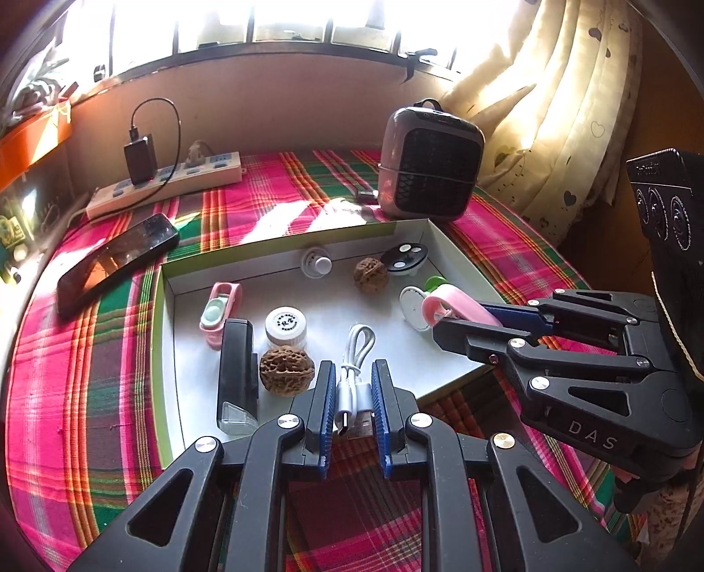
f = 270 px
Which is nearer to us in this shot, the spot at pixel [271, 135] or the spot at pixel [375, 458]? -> The spot at pixel [375, 458].
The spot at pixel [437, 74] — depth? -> Approximately 40.6 cm.
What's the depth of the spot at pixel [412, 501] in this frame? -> Approximately 12.1 cm.
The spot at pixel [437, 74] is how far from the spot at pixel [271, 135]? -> Approximately 37.2 cm.
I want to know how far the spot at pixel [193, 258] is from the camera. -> Approximately 17.5 cm.
